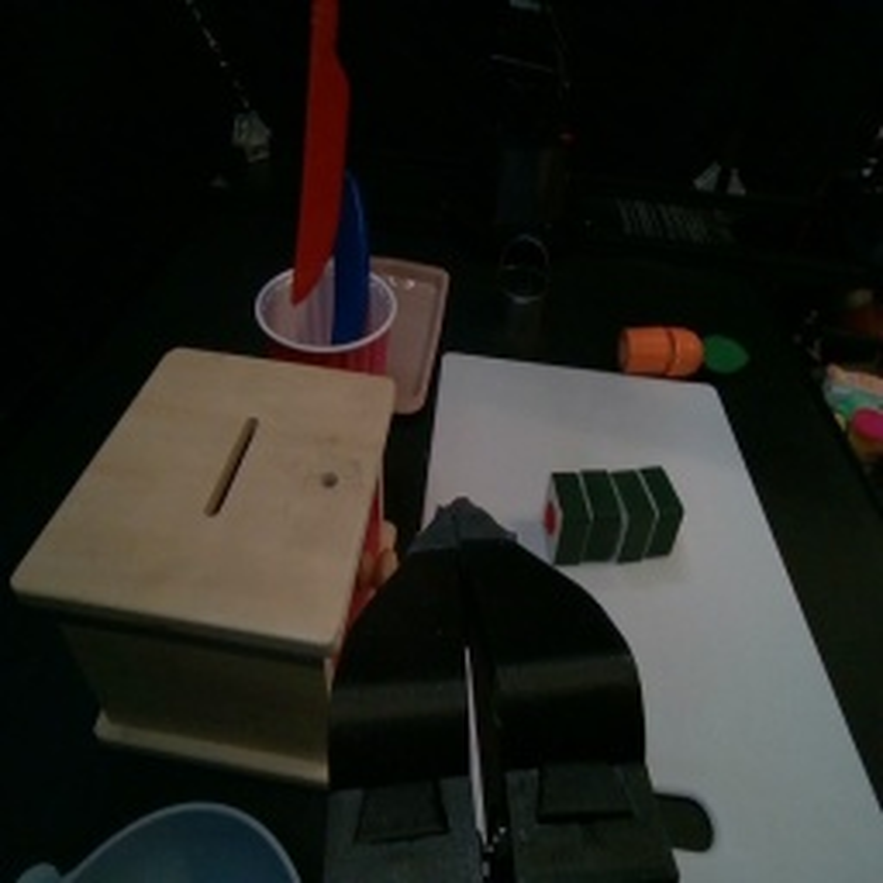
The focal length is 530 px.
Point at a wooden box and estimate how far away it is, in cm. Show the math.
Location: (208, 522)
Edges: (46, 525), (354, 581)
Size in pixels = sqrt((354 - 46)^2 + (581 - 525)^2) = 313 px
Actual size ≈ 15.5 cm
Depth = focal length * actual size / size in pixels = 530 * 15.5 / 313 = 26.2 cm
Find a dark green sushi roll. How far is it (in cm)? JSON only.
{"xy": [615, 515], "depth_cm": 36.8}
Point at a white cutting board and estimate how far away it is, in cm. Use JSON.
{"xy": [708, 639], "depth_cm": 36.7}
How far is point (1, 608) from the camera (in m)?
0.36
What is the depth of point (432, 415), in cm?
49.9
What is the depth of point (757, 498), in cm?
45.3
